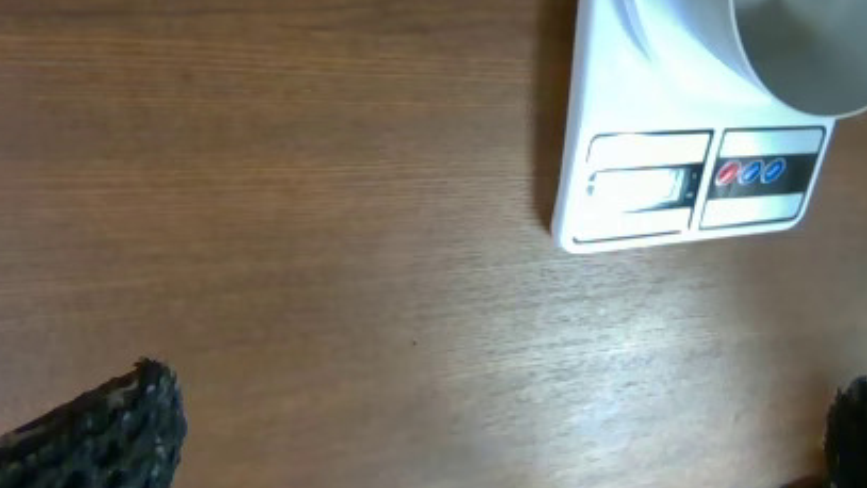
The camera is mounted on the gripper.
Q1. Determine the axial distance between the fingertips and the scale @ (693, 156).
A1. approx. 23.0cm

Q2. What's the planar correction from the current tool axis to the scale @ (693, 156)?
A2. 8.5cm right, then 6.7cm down

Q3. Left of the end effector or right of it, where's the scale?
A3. right

